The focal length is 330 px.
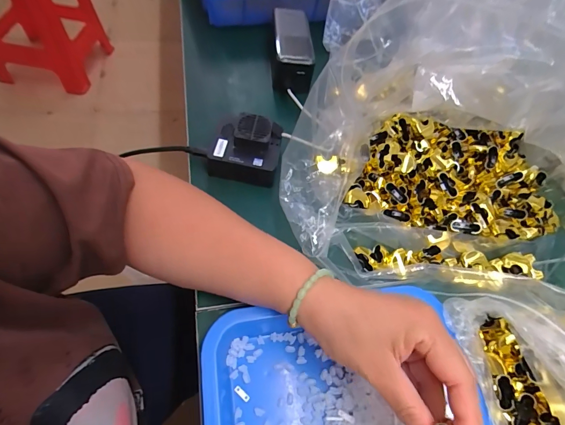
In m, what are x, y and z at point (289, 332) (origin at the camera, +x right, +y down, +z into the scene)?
(0.007, 0.110, 0.306)

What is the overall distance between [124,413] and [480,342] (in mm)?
313

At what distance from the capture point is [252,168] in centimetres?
37.0

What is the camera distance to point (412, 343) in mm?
215

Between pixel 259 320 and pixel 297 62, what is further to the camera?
pixel 297 62

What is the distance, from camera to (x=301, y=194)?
0.346m

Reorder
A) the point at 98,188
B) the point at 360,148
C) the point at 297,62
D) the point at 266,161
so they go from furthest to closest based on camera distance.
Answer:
the point at 297,62 > the point at 360,148 > the point at 266,161 > the point at 98,188

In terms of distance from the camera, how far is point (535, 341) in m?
0.288

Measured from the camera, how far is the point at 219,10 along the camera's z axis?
52.4 cm

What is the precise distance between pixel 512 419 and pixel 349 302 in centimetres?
18.3

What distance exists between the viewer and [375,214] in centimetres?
36.2

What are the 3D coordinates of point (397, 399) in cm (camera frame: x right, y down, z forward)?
(7.5, 12.1, 21.6)

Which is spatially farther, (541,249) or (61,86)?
(61,86)

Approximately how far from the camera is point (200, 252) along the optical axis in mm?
277

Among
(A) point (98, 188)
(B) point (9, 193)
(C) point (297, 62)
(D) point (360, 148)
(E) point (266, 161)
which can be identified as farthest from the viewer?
(C) point (297, 62)

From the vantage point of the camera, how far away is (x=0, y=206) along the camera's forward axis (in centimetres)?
19.8

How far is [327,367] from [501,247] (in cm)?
24.1

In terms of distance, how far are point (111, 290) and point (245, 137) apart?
1.216ft

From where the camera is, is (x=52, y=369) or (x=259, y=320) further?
(x=259, y=320)

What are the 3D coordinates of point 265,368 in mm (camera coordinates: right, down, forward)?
(-15, 136, 290)

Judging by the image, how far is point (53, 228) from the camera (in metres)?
0.227

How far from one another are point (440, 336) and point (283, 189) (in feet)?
0.647

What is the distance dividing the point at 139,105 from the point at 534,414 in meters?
1.565
